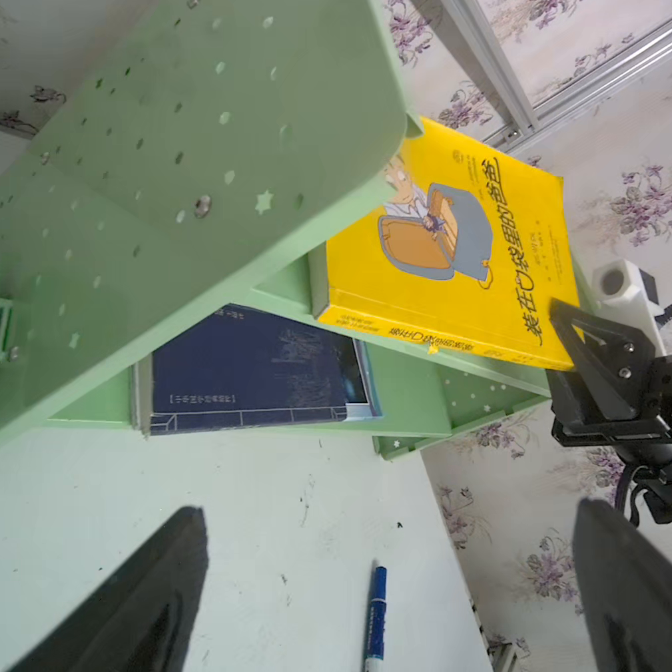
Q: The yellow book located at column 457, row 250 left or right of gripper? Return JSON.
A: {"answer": "right"}
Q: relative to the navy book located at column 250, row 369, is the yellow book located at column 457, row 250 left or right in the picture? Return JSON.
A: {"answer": "right"}
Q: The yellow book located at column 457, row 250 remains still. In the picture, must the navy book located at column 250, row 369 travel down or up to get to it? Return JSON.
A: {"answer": "up"}
